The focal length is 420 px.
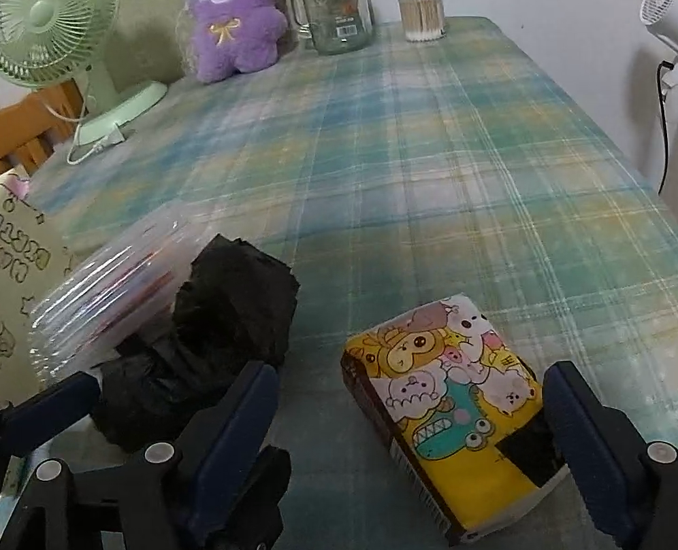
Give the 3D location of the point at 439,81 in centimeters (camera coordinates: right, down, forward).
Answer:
(8.7, -17.7, 34.7)

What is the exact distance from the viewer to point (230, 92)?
0.472 m

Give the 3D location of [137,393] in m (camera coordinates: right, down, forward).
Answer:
(-0.081, 0.047, 0.149)

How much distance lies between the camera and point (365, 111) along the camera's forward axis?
0.331m

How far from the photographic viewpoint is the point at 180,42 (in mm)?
587

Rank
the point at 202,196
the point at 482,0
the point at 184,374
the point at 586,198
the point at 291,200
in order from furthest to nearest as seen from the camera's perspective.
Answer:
1. the point at 482,0
2. the point at 202,196
3. the point at 291,200
4. the point at 586,198
5. the point at 184,374

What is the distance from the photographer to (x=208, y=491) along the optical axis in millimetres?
71

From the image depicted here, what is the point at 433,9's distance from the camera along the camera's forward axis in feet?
1.422

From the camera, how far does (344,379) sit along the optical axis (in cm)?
15.5

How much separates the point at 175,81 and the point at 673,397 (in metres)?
0.743

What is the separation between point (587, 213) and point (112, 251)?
0.241 meters

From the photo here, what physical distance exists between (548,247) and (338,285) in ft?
0.333

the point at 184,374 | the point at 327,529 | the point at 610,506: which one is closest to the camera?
the point at 610,506

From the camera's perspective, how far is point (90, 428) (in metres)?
0.174

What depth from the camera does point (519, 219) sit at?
19.7 cm

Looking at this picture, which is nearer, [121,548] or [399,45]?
[121,548]

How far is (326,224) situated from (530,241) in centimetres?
11.0

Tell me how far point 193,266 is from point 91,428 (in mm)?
105

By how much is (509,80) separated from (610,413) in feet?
1.098

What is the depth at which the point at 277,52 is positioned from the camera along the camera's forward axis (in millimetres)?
528

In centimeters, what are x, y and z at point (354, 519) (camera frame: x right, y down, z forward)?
(0.2, 8.1, 12.2)

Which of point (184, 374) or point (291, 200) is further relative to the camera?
point (291, 200)

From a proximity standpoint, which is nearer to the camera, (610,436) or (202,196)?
(610,436)
